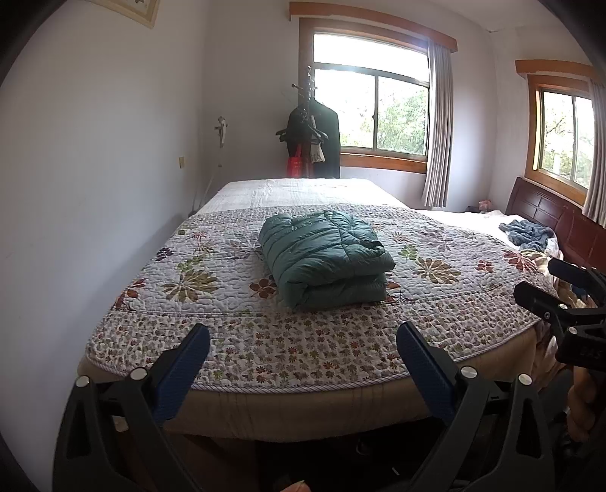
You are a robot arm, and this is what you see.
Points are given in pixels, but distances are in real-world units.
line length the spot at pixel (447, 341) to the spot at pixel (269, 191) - 43.9 in.
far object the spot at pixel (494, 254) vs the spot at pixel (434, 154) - The spot at pixel (434, 154).
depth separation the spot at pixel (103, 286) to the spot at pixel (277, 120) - 45.2 in.
